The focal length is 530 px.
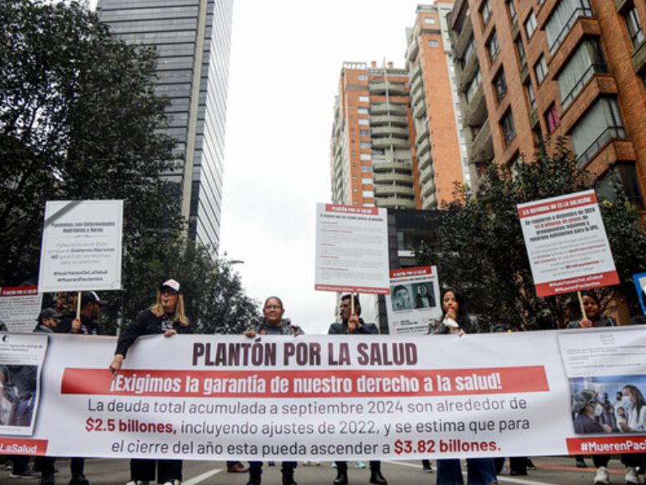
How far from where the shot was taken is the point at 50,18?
1333cm

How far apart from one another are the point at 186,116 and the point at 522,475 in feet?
244

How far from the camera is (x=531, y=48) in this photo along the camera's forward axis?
2628 centimetres

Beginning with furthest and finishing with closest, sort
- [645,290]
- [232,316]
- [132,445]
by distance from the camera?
[232,316], [645,290], [132,445]

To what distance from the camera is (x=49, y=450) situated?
459 cm

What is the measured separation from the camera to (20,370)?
486 cm

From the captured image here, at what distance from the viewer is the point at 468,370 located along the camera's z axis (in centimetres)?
490

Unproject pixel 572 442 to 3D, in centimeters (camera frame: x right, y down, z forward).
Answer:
(214, 172, 463)

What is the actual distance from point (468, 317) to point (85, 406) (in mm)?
3734

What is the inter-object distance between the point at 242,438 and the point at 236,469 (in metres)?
3.48

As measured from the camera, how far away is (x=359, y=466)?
9.02 meters

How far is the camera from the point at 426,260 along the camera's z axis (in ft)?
63.9

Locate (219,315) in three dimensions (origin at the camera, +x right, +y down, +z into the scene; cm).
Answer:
(-725, 511, 3695)

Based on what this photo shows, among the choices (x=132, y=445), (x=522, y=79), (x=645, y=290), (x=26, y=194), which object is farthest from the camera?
(x=522, y=79)

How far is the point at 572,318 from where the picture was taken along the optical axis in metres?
16.6

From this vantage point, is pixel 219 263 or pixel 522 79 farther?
pixel 219 263

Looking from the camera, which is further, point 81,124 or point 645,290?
point 81,124

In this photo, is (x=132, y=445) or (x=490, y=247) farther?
(x=490, y=247)

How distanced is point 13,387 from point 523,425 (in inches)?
181

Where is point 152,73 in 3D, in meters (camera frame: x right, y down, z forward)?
(-5.30, -5.24, 16.27)

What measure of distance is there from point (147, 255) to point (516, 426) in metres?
14.4

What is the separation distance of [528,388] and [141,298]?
691 inches

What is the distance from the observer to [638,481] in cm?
574
